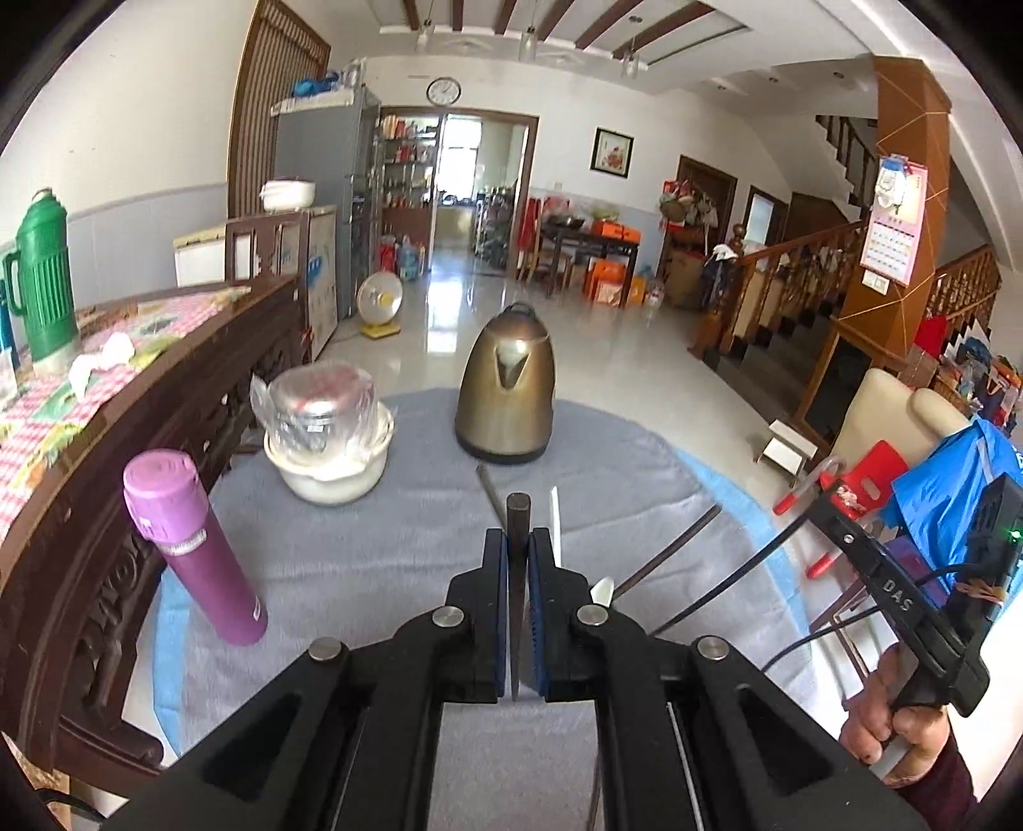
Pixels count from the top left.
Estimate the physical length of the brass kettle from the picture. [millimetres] Around 244 millimetres.
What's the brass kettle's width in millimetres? Around 135 millimetres.
